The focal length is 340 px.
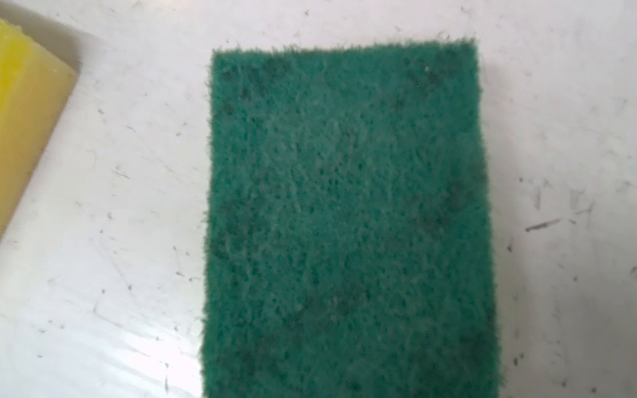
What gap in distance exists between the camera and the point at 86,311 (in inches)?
4.52

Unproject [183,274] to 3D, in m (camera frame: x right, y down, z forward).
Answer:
(-0.043, 0.023, 0.113)

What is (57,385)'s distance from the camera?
112 millimetres

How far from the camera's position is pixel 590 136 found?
10.5cm

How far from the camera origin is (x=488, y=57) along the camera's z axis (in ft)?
0.374

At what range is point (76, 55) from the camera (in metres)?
0.131

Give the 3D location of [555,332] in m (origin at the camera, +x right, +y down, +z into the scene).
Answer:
(0.074, 0.039, 0.096)

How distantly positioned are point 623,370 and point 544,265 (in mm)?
38

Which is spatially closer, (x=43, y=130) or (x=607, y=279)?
(x=607, y=279)

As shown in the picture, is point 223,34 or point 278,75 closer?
point 278,75

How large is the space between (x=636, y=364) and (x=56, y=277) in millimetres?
186

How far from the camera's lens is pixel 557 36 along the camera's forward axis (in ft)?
0.369

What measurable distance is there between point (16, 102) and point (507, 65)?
0.506 feet

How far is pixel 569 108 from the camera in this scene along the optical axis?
10.8 cm

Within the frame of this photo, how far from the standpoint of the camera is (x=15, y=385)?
0.372 ft

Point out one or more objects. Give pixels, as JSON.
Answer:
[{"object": "dark green sponge", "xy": [347, 249]}]

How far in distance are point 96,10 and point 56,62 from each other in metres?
0.024
